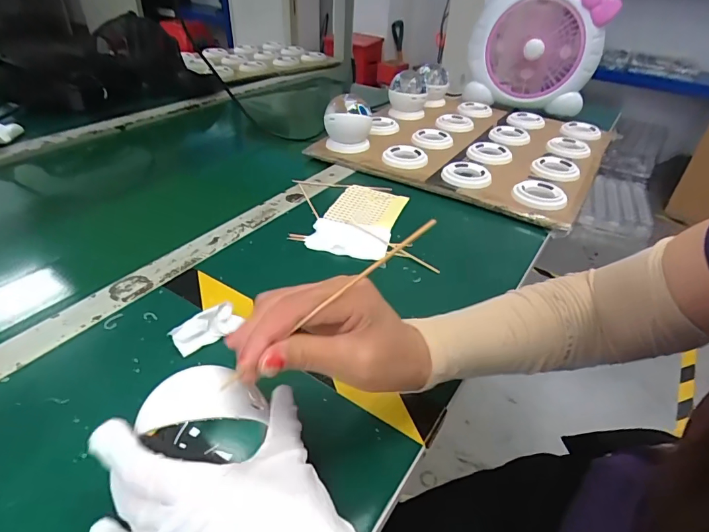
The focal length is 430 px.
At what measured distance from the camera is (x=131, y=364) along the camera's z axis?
1.169ft

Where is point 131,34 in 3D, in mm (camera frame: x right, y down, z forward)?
(-506, -526, 979)

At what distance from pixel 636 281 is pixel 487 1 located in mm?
840

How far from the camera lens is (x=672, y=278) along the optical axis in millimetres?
290

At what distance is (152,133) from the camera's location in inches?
34.81

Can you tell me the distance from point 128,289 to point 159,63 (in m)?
0.798

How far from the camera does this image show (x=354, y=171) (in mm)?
693

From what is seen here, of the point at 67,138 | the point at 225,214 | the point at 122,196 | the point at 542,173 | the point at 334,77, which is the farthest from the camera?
the point at 334,77

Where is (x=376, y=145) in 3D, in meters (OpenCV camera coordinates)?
(0.041, -0.227, 0.808)

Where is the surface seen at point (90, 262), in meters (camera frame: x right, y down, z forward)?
(-0.586, -0.008, 0.955)

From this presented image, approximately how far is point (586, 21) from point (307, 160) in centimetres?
63.7

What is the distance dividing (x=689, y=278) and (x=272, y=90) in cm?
119.1

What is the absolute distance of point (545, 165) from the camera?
0.692m

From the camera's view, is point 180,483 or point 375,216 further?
point 375,216

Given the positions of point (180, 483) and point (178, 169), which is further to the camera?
point (178, 169)

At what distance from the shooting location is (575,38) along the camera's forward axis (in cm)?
97.7

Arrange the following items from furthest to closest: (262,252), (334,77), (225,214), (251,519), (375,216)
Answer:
1. (334,77)
2. (225,214)
3. (375,216)
4. (262,252)
5. (251,519)

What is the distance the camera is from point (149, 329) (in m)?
0.388

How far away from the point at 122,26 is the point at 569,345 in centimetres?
117.1

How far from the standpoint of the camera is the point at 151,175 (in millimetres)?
930

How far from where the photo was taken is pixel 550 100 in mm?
985

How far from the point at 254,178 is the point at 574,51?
0.775 meters

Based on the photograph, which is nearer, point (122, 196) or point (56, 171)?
point (56, 171)
